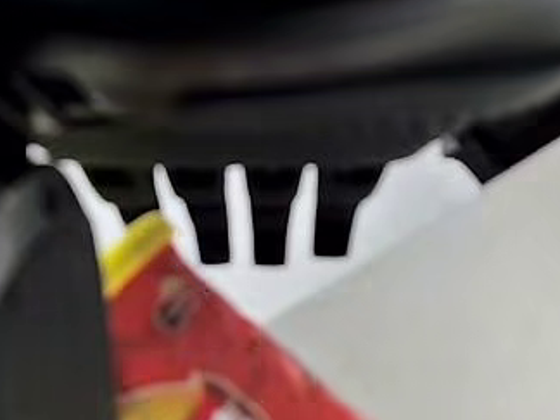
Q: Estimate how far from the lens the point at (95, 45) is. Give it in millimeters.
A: Approx. 53 mm
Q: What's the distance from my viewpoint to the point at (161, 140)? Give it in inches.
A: Approx. 2.9 in
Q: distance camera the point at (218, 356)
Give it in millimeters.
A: Approx. 126 mm
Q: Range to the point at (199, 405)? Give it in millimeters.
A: Approx. 118 mm
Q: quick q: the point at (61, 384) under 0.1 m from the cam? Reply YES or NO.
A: YES
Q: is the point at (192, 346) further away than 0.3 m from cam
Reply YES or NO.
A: NO
